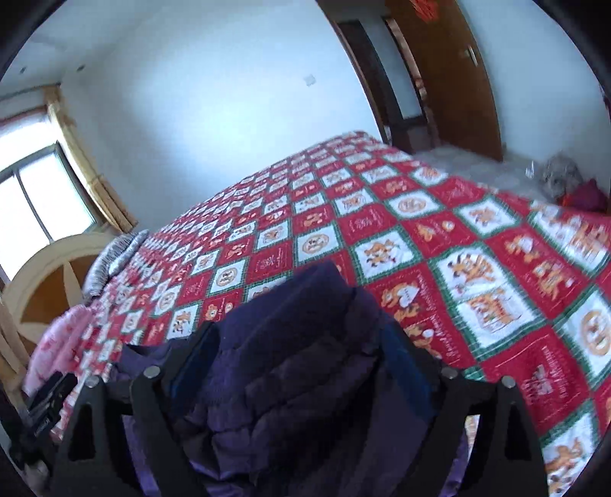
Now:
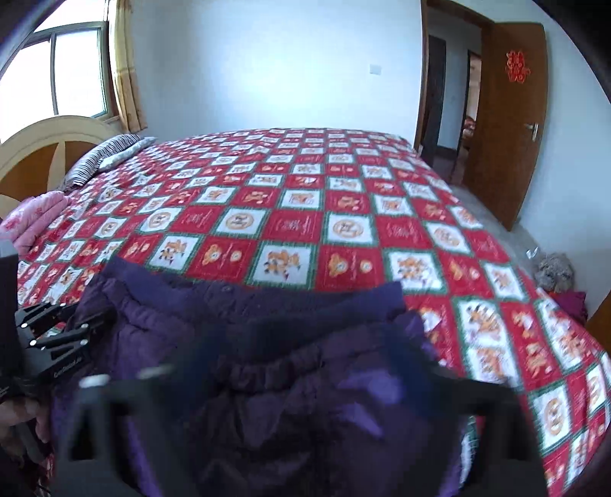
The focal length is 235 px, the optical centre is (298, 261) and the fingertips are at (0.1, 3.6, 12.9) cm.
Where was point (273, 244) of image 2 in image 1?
[255, 285]
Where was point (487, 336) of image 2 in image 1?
[478, 283]
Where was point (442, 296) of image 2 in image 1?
[415, 265]
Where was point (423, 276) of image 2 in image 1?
[392, 255]
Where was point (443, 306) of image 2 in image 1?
[419, 275]
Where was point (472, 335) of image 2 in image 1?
[459, 289]
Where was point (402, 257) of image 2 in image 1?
[368, 246]
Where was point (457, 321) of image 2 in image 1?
[438, 282]
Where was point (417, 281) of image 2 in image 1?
[386, 263]
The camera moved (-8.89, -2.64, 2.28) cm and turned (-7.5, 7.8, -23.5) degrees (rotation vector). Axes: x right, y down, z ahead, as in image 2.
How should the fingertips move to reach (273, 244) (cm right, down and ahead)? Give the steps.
Same point in image 1: (255, 285)
Lens distortion: small
With the camera's turn undone = (255, 285) rotated by (7.5, -7.8, 23.5) degrees = (222, 229)
Parallax in x = 222 − 273 = -51 px
Pixels from centre = 222 − 298 = -76 px
Depth = (focal length × move right − pixels from centre × move ahead) ÷ parallax = (235 × (-8.89) − (-76) × 2.28) ÷ (-51) = (-2089.15 − (-173.28)) ÷ (-51) = -1915.87 ÷ (-51) = 37.6 cm
Right of the camera = (x − centre x) × depth ÷ focal length = (273 − 298) × 37.6 ÷ 235 = -4.0 cm
Down from the camera = (y − centre y) × depth ÷ focal length = (244 − 261) × 37.6 ÷ 235 = -2.7 cm
From the fingertips = (right, down, depth) − fingertips = (-4.0, -2.7, 37.6) − (0.1, 3.6, 12.9) = (-4.1, -6.3, 24.7) cm
Between the fingers? no
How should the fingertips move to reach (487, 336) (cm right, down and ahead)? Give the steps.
Same point in image 1: (478, 283)
Lens distortion: too large to triangulate
Estimated depth ≈ 21.7 cm
Right of the camera ≈ 24.3 cm
Down from the camera ≈ 9.7 cm
From the fingertips = (right, down, depth) − fingertips = (24.3, 9.7, 21.7) − (0.1, 3.6, 12.9) = (24.2, 6.1, 8.8) cm
Between the fingers? no
